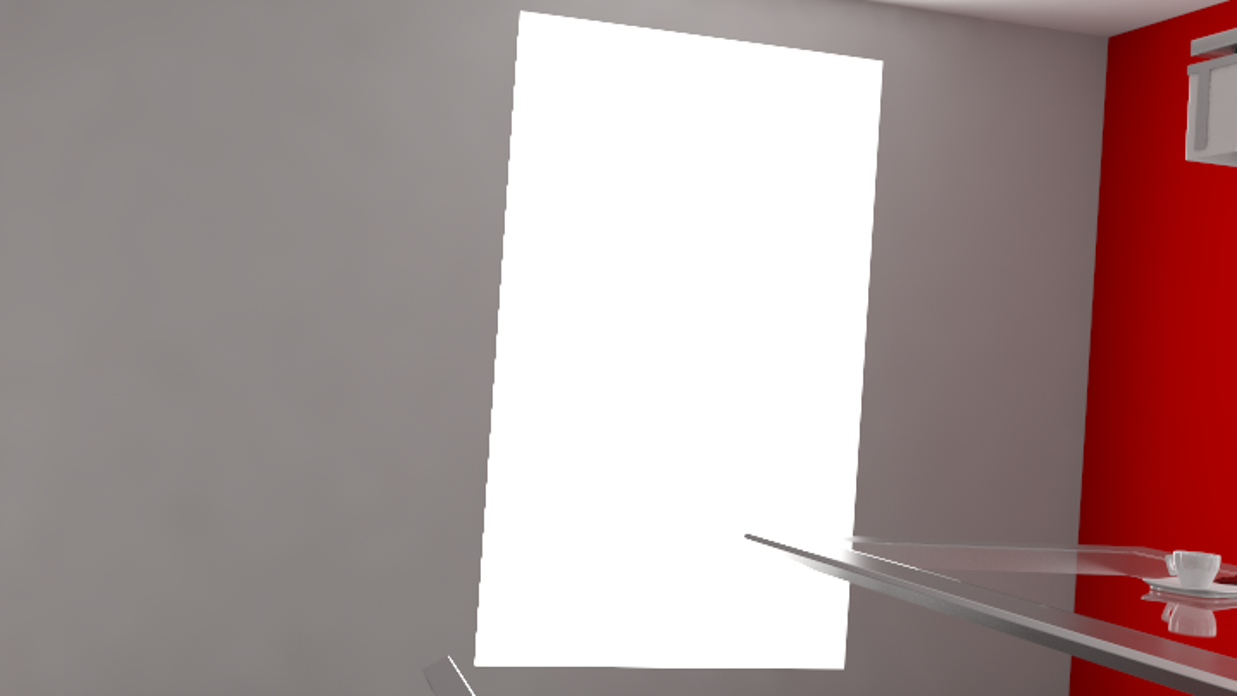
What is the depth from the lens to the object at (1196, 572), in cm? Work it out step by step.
Edge pixels: (1166, 562), (1221, 562)
Real size across the line of sight ≈ 7.7 cm
Size in pixels = 1221 - 1166 = 55 px
Focal length ≈ 1530 px
Depth = focal length · real size / size in pixels = 1530 · 7.7 / 55 = 214.2 cm
